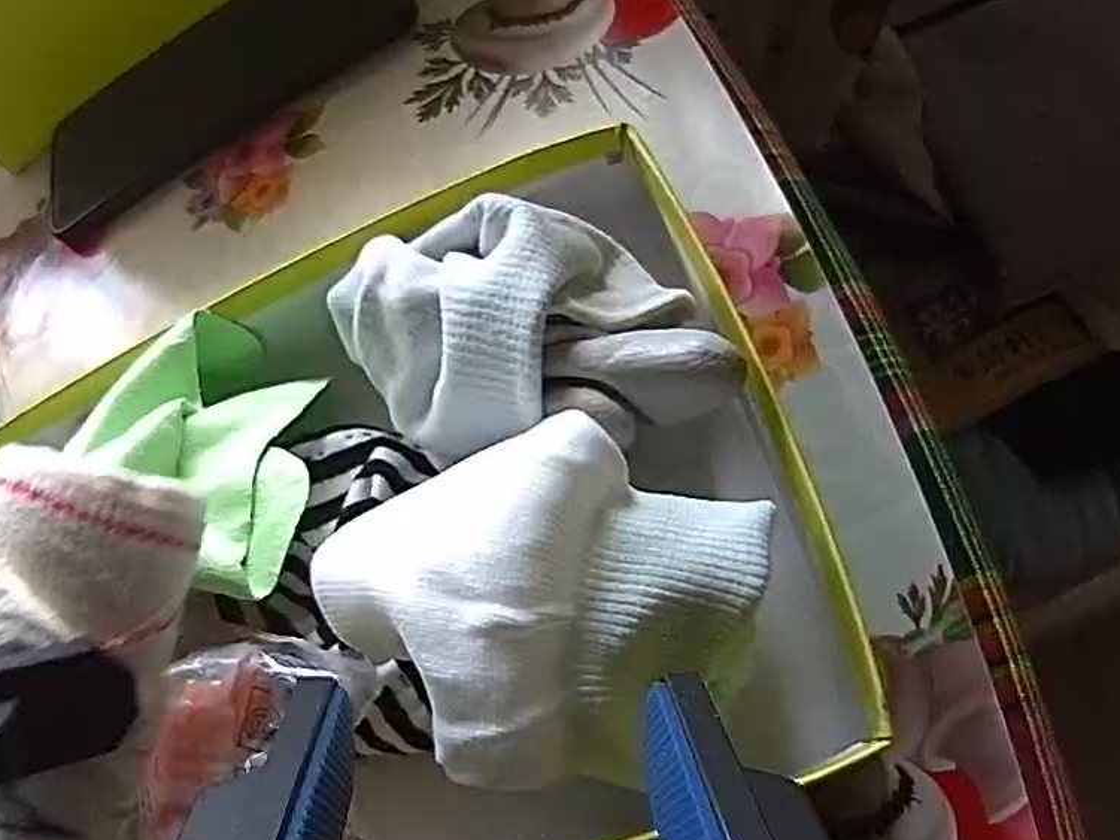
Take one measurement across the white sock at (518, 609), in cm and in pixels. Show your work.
Physical size ≈ 5.7 cm
Edges: (434, 731), (623, 460)
Size in the image = √((623 − 434)² + (731 − 460)²) = 330 px
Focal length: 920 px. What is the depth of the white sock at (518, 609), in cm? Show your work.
Depth = focal length × physical size ÷ size in the image = 920 × 5.7 ÷ 330 = 15.9 cm
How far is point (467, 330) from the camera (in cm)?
17.9
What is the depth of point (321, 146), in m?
0.29
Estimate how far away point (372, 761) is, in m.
0.21
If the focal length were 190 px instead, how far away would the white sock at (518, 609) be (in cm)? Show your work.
Depth = focal length × physical size ÷ size in the image = 190 × 5.7 ÷ 330 = 3.3 cm
